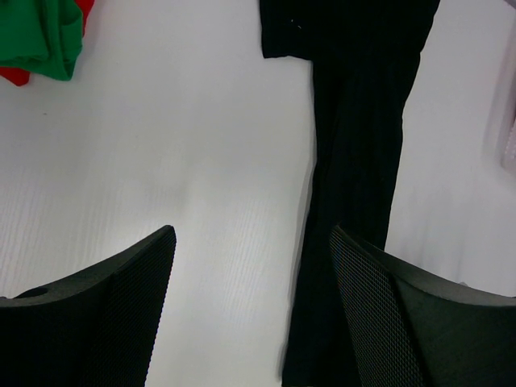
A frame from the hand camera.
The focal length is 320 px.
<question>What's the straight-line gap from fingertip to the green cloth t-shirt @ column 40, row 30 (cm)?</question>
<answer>25.1 centimetres.</answer>
